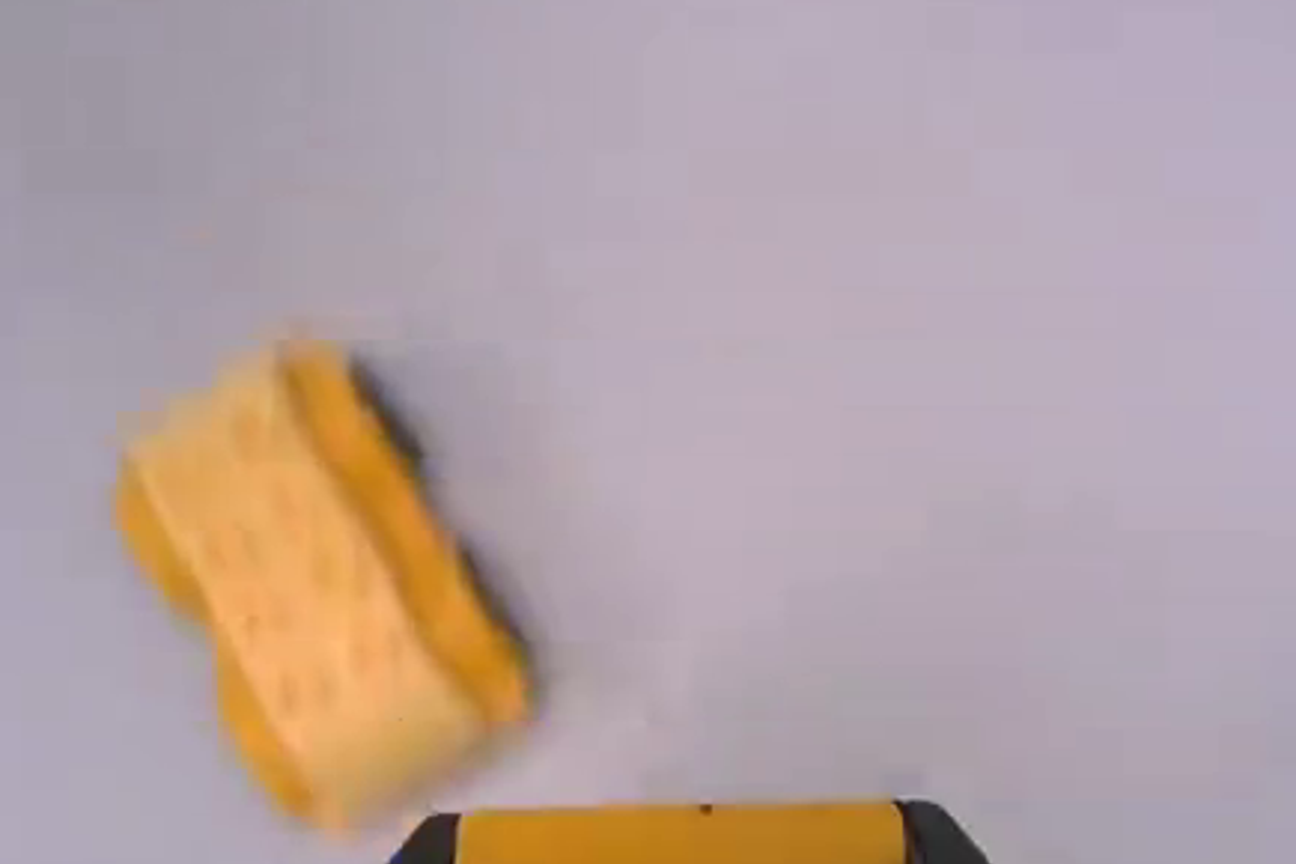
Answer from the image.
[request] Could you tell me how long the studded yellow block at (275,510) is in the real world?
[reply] 0.089 m.
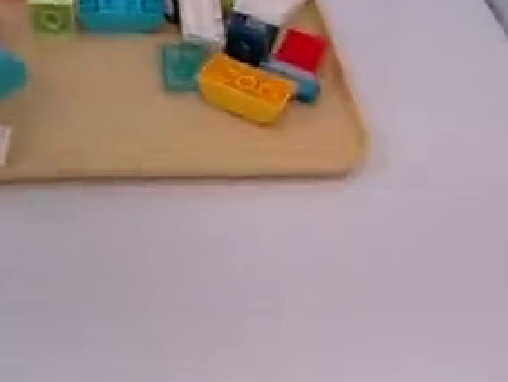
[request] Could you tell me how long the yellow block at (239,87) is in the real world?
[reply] 0.065 m.
